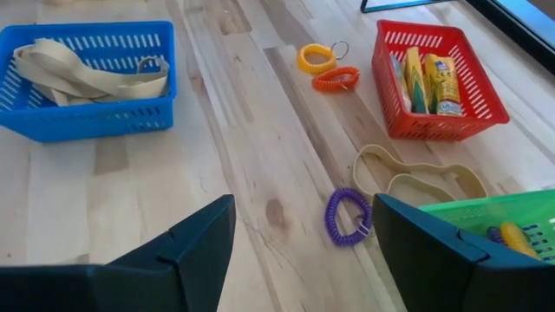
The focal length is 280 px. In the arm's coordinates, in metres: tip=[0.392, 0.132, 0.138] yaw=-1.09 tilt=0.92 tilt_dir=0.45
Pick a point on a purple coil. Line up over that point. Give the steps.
Purple coil: at (345, 241)
Spot straight below the gripper: (288, 272)
Offset right in the image ≈ 0.051 m
Offset up in the image ≈ 0.026 m
Image right, in the arm's axes = (cos(yaw), sin(yaw)) = (cos(-1.09), sin(-1.09)) = (0.462, -0.887)
Image up, in the arm's axes = (-sin(yaw), cos(yaw)) = (0.887, 0.462)
Move = offset right · image right + offset up · image up = 0.051 · (0.462, -0.887) + 0.026 · (0.887, 0.462) = (0.047, -0.033) m
Target = tip + move = (0.392, 0.132) + (0.047, -0.033) = (0.439, 0.099) m
Length of the move = √(0.047² + (-0.033)²) = 0.057 m
Lined up to begin with (within 0.02 m)? 0.057 ≥ 0.02, so no
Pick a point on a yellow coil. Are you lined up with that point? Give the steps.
Yellow coil: at (313, 48)
Spot straight below the gripper: (288, 272)
Offset right in the image ≈ 0.035 m
Offset up in the image ≈ 0.284 m
Image right, in the arm's axes = (cos(yaw), sin(yaw)) = (cos(-1.09), sin(-1.09)) = (0.462, -0.887)
Image up, in the arm's axes = (-sin(yaw), cos(yaw)) = (0.887, 0.462)
Move = offset right · image right + offset up · image up = 0.035 · (0.462, -0.887) + 0.284 · (0.887, 0.462) = (0.268, 0.100) m
Target = tip + move = (0.392, 0.132) + (0.268, 0.100) = (0.660, 0.232) m
Length of the move = √(0.268² + 0.100²) = 0.286 m
Lined up (within 0.02 m)? 0.286 ≥ 0.02, so no
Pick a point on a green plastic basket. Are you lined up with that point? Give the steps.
Green plastic basket: at (526, 208)
Spot straight below the gripper: (288, 272)
Offset right in the image ≈ 0.202 m
Offset up in the image ≈ 0.047 m
Image right, in the arm's axes = (cos(yaw), sin(yaw)) = (cos(-1.09), sin(-1.09)) = (0.462, -0.887)
Image up, in the arm's axes = (-sin(yaw), cos(yaw)) = (0.887, 0.462)
Move = offset right · image right + offset up · image up = 0.202 · (0.462, -0.887) + 0.047 · (0.887, 0.462) = (0.135, -0.157) m
Target = tip + move = (0.392, 0.132) + (0.135, -0.157) = (0.527, -0.025) m
Length of the move = √(0.135² + (-0.157)²) = 0.207 m
Lined up (within 0.02 m)? 0.207 ≥ 0.02, so no
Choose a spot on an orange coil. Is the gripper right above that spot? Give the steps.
Orange coil: at (330, 81)
Spot straight below the gripper: (288, 272)
Offset right in the image ≈ 0.053 m
Offset up in the image ≈ 0.219 m
Image right, in the arm's axes = (cos(yaw), sin(yaw)) = (cos(-1.09), sin(-1.09)) = (0.462, -0.887)
Image up, in the arm's axes = (-sin(yaw), cos(yaw)) = (0.887, 0.462)
Move = offset right · image right + offset up · image up = 0.053 · (0.462, -0.887) + 0.219 · (0.887, 0.462) = (0.219, 0.054) m
Target = tip + move = (0.392, 0.132) + (0.219, 0.054) = (0.611, 0.186) m
Length of the move = √(0.219² + 0.054²) = 0.226 m
Lined up (within 0.02 m)? 0.226 ≥ 0.02, so no
